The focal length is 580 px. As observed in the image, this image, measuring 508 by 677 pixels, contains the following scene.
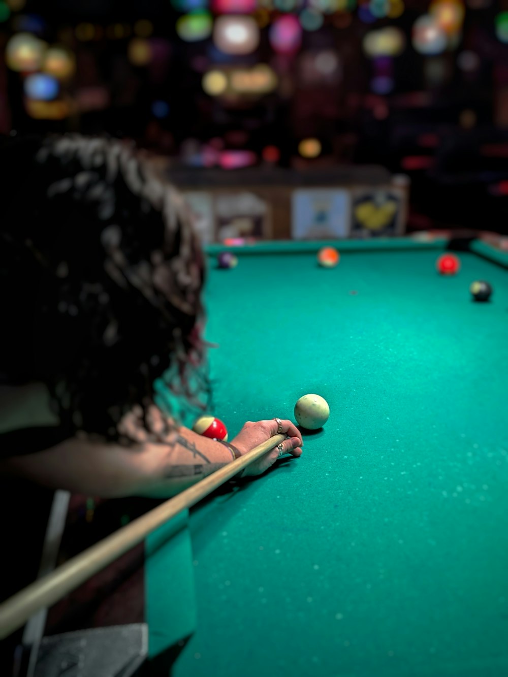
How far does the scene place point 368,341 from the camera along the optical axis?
1929 millimetres

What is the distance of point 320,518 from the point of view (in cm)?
101

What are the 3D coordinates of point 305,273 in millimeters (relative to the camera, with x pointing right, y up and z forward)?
(253, 319, 2865)

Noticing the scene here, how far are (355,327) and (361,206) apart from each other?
3528mm

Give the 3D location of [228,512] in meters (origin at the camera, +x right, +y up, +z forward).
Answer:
(-0.04, -0.31, 1.02)

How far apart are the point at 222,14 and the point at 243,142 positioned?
2.86 m

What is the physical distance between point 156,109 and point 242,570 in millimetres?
10421

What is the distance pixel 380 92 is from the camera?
10.2m

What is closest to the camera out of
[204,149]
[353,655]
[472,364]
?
[353,655]

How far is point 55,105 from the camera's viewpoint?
34.4 ft

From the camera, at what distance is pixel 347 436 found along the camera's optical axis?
131 cm

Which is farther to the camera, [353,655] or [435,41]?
[435,41]

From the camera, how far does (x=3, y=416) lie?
892mm

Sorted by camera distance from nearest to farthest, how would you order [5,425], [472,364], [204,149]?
1. [5,425]
2. [472,364]
3. [204,149]

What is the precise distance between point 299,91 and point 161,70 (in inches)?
96.4

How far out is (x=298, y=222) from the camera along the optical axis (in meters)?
5.36

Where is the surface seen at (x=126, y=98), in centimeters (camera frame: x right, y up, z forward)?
(-222, 418, 1018)

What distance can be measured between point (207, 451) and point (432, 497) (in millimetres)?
423

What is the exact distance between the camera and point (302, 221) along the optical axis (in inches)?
211

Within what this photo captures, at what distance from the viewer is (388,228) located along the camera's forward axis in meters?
5.37

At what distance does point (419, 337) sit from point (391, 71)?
31.2 feet

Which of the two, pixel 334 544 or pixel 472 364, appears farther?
pixel 472 364

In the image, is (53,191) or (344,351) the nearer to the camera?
(53,191)
